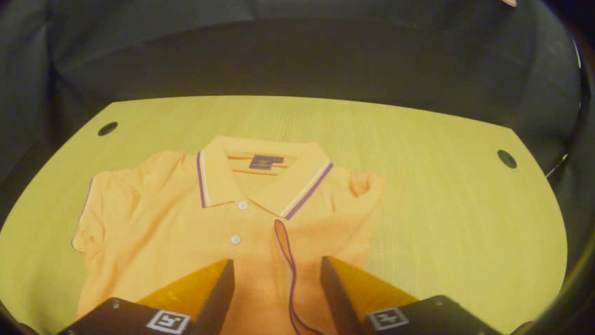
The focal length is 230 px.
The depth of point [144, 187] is 237 millimeters.
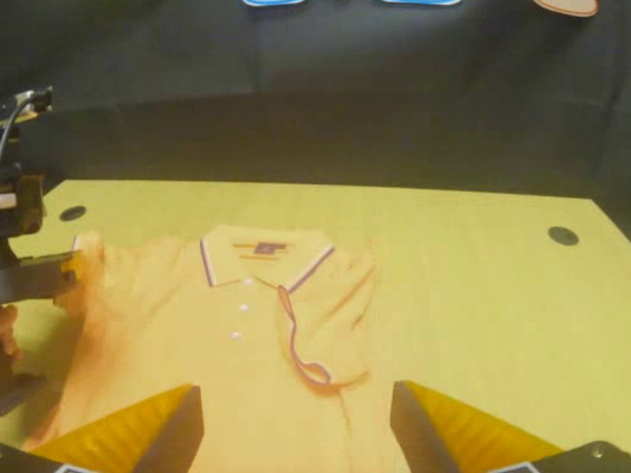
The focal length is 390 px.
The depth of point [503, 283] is 429 millimeters.
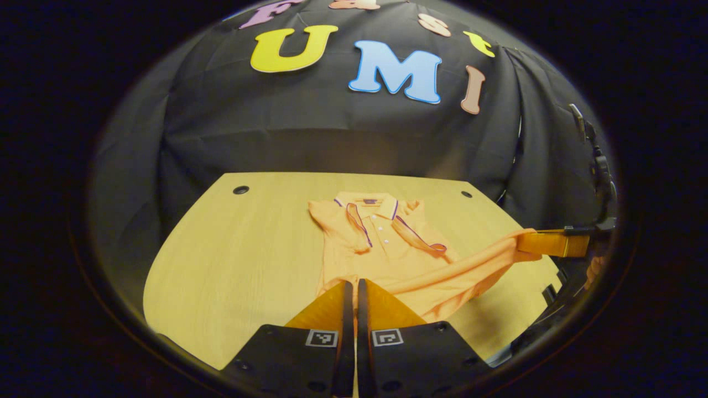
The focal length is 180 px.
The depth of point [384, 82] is 499 millimeters.
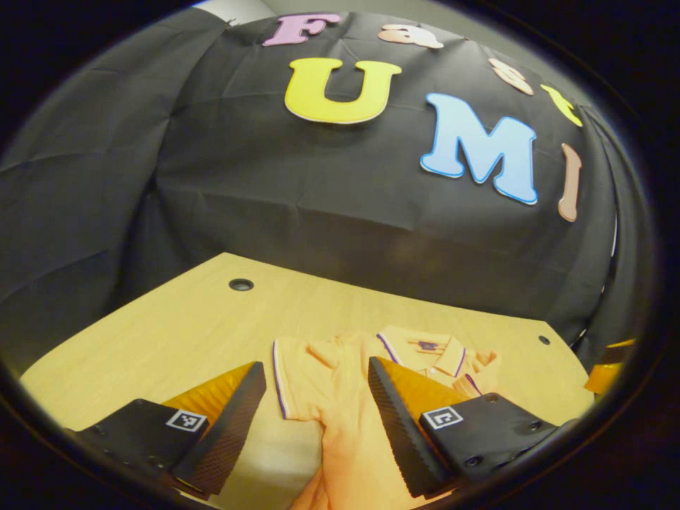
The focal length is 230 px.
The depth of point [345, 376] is 280 millimeters.
